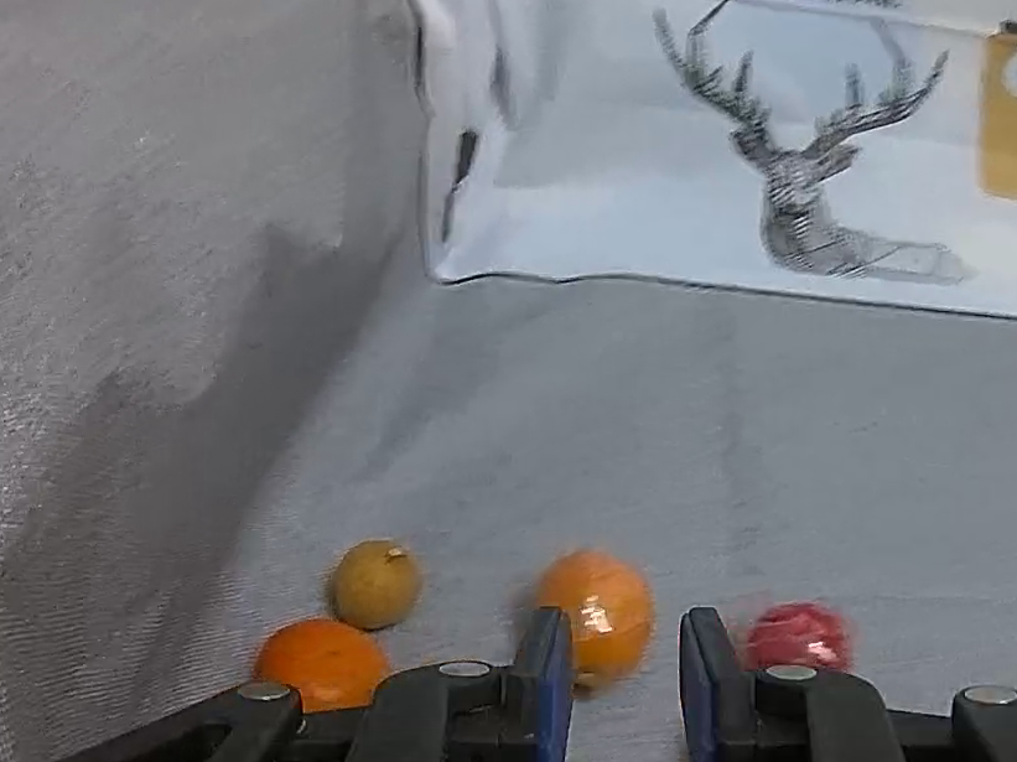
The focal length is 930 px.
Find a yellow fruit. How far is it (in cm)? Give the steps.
Pixel: (379, 582)
Endpoints: (338, 565), (414, 603)
Size in the image = sqrt((414 - 338)^2 + (603 - 565)^2) = 85 px
True size ≈ 2.7 cm
Distance from the camera = focal length * true size / size in the image = 930 * 2.7 / 85 = 29.5 cm
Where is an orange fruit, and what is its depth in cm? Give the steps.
Pixel: (606, 599)
Endpoints: (572, 553), (629, 672)
Size in the image = sqrt((629 - 572)^2 + (672 - 553)^2) = 132 px
True size ≈ 3.9 cm
Distance from the camera = focal length * true size / size in the image = 930 * 3.9 / 132 = 27.5 cm
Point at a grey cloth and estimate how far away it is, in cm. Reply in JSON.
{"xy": [124, 347], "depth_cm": 16.9}
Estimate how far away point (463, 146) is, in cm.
49.9
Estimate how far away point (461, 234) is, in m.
0.503
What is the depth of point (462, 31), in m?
0.482
